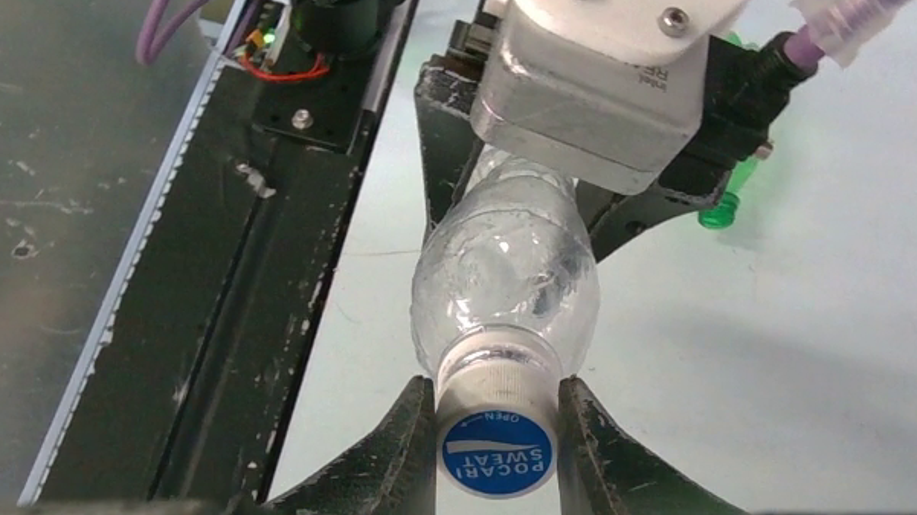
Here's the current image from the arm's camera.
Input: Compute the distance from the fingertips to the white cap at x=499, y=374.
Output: 1.3 cm
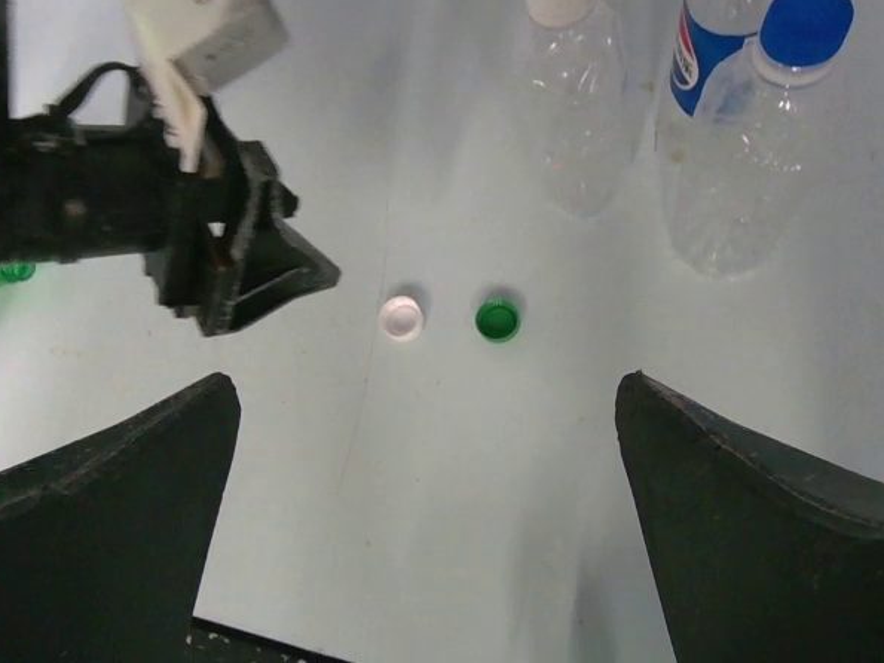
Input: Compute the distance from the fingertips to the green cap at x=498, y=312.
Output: 30.3 cm
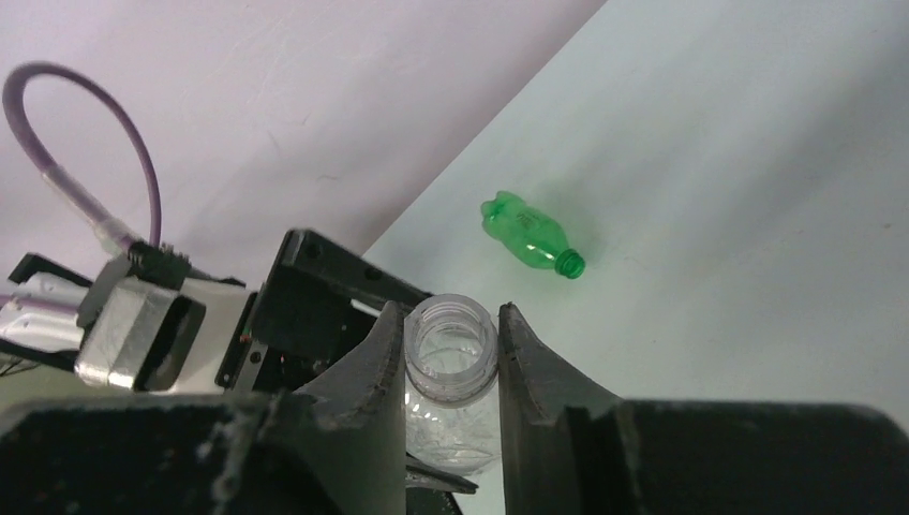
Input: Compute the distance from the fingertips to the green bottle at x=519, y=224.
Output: 39.4 cm
